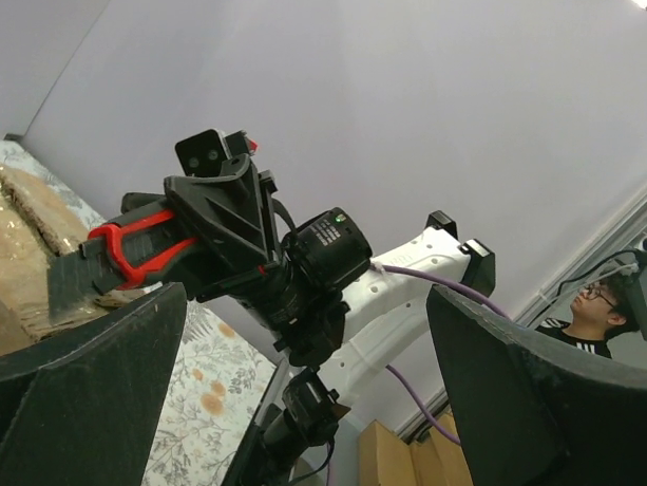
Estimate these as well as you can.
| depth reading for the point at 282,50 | 79.7 centimeters. |
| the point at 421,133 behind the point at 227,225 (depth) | 54.9 centimeters. |
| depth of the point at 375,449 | 74.5 centimeters. |
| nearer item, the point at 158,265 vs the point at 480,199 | The point at 158,265. |
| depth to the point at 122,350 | 9.9 centimeters. |
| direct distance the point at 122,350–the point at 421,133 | 77.2 centimeters. |
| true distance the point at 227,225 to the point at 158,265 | 7.1 centimeters. |
